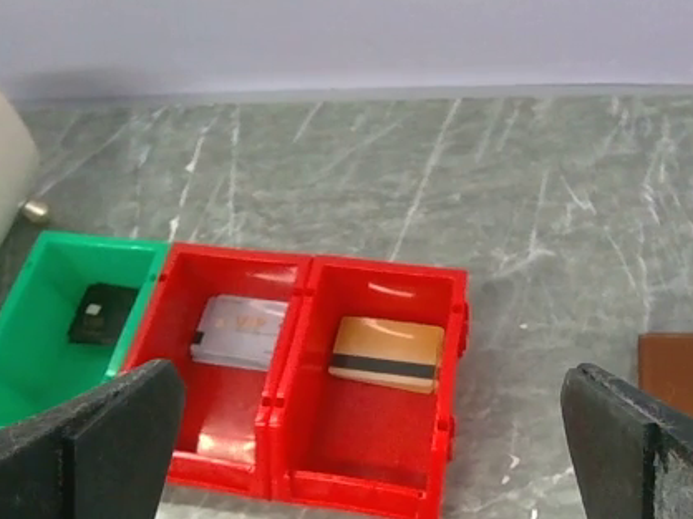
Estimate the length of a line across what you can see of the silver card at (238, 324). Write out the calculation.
Physical size ≈ 6.1 cm
Opposite edges: (232, 366), (243, 297)
Apparent size = √((243 − 232)² + (366 − 297)²) = 70 px
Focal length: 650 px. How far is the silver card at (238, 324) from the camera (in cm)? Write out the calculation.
Distance = focal length × physical size ÷ apparent size = 650 × 6.1 ÷ 70 = 56.6 cm
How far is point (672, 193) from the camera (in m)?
0.602
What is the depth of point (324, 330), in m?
0.513
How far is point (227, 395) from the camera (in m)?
0.536
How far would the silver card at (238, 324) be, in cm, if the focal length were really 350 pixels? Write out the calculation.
Distance = focal length × physical size ÷ apparent size = 350 × 6.1 ÷ 70 = 30.5 cm
